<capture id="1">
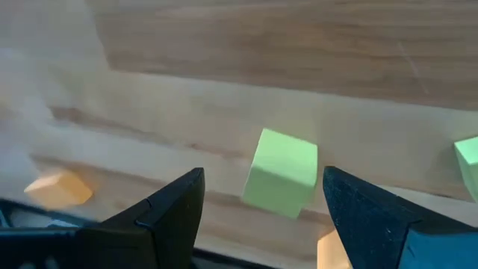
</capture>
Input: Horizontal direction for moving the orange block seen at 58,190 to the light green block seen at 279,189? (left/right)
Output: right
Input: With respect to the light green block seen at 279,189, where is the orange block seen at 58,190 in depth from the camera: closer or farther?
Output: farther
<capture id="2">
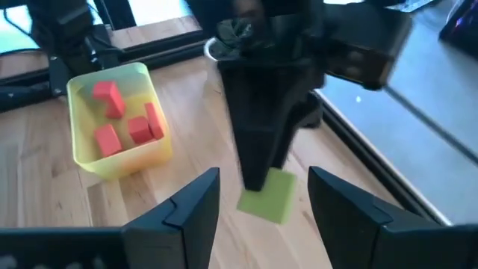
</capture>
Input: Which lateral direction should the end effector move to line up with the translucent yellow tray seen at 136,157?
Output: left
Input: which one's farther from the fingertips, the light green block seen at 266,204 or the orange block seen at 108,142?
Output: orange block
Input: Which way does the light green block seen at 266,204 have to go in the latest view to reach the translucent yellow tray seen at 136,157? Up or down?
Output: up
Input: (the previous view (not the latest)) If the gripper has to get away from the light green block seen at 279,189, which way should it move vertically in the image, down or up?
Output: up
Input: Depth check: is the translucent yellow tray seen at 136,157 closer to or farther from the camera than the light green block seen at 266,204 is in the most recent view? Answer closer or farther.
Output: farther
